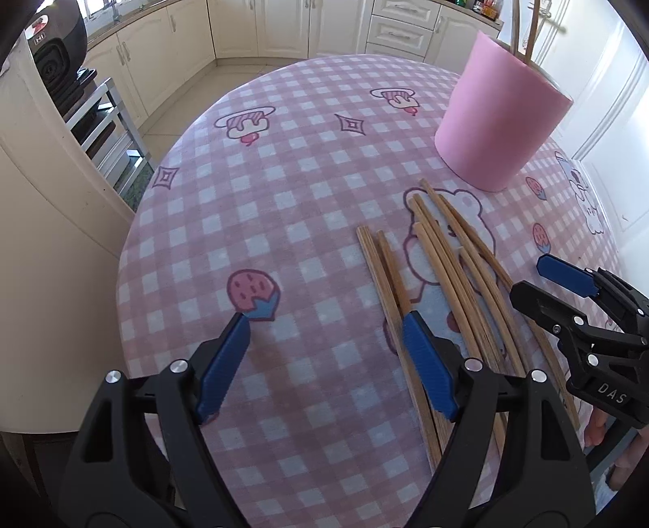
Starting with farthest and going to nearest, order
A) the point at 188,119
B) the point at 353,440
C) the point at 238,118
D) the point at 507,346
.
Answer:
the point at 188,119 → the point at 238,118 → the point at 507,346 → the point at 353,440

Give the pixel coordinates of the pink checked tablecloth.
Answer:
(308, 195)

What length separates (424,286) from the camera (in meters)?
0.134

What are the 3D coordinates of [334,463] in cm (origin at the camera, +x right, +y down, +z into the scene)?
(0.4, 10.7, 9.2)

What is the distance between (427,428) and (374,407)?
0.034m

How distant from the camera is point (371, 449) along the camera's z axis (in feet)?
0.314

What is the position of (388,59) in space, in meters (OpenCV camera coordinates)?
(0.084, -0.259, 0.261)

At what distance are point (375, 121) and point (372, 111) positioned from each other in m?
0.016

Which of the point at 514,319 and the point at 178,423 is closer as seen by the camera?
the point at 178,423

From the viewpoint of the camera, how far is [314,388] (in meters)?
0.108

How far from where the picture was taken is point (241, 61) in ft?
4.908

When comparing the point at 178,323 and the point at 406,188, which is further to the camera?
the point at 406,188

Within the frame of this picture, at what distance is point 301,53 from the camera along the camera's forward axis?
1400 mm

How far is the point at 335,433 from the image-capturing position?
0.325 ft

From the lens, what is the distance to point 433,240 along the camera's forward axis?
5.57 inches

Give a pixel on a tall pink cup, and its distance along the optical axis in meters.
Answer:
(499, 121), 0.117 meters

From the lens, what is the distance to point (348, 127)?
18.5 cm

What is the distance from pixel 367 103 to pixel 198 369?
237 mm

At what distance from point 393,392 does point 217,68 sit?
2.258m
